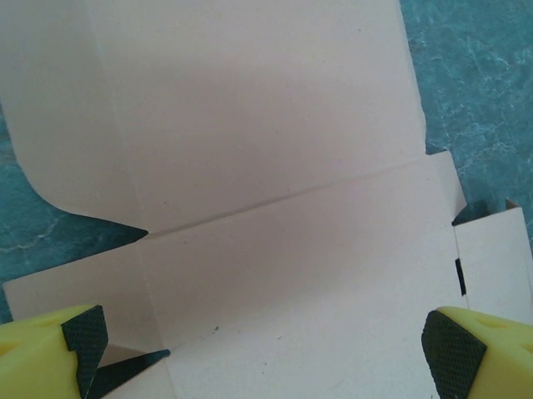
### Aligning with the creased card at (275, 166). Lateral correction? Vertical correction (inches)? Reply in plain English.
To line the gripper up with the creased card at (275, 166), it should move 0.1 inches to the right and 0.8 inches up.

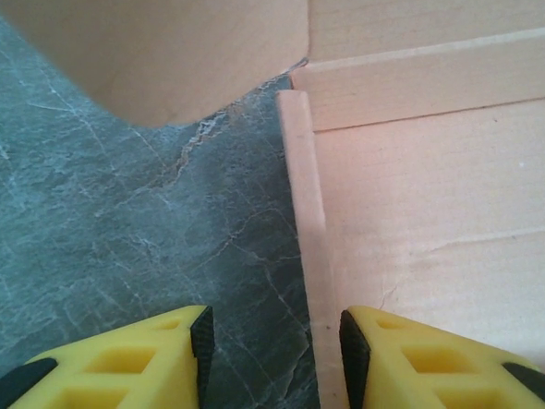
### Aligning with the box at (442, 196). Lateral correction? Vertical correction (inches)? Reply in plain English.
To line the gripper up with the box at (442, 196), it should move 2.2 inches to the right and 0.6 inches up.

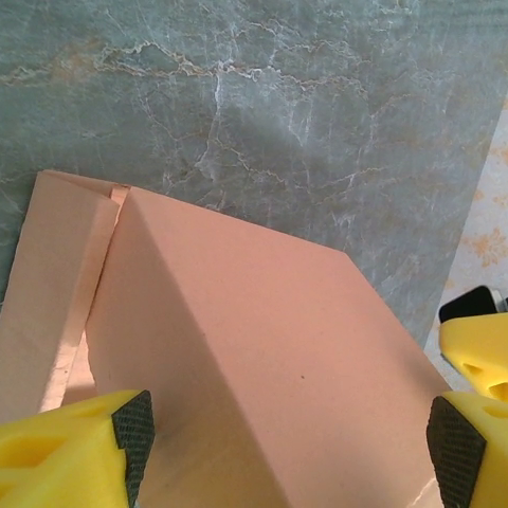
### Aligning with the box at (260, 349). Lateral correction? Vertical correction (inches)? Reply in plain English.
To line the gripper up with the box at (260, 349), it should move 0.3 inches to the left and 0.1 inches up.

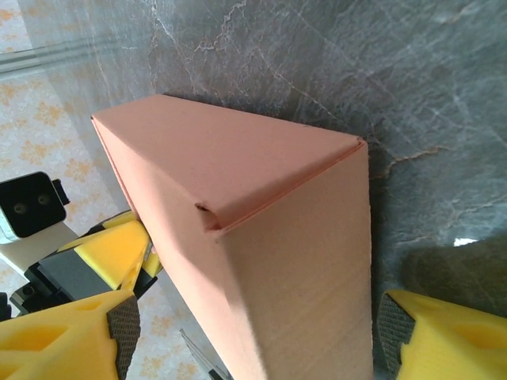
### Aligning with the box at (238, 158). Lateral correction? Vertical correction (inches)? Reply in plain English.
To line the gripper up with the box at (238, 158), it should move 0.2 inches to the left and 1.8 inches up.

